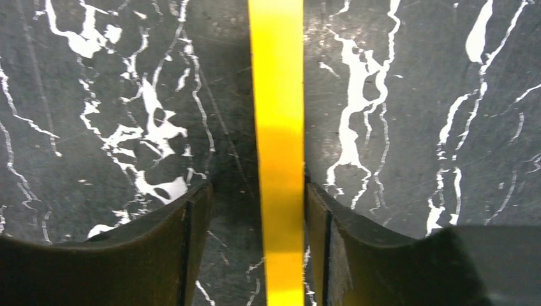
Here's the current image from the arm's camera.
Query: Find which of the spot at pixel (113, 189) and the spot at pixel (166, 58) lies farther from the camera.
Result: the spot at pixel (113, 189)
Query: Find which of the spot at pixel (501, 118) and the spot at pixel (88, 26) lies farther from the camera.
Result: the spot at pixel (501, 118)
Query: Work out how far the spot at pixel (235, 69) is from the camera's viewpoint.
Result: approximately 131 mm
Query: Distance from camera to the spot at pixel (178, 65): does it exceed 300 mm? Reply YES or NO.
Result: NO
Query: Q: distance between the spot at pixel (113, 189) and the spot at pixel (221, 58)?
Result: approximately 92 mm
Query: So how far is the spot at pixel (235, 69) from the spot at pixel (501, 118)?
Result: approximately 140 mm
Query: From the camera, how far is the spot at pixel (221, 58)?
Result: approximately 129 mm
Query: Based on this photo, what's the distance between the spot at pixel (166, 58) and the spot at pixel (88, 26)?
Result: approximately 36 mm
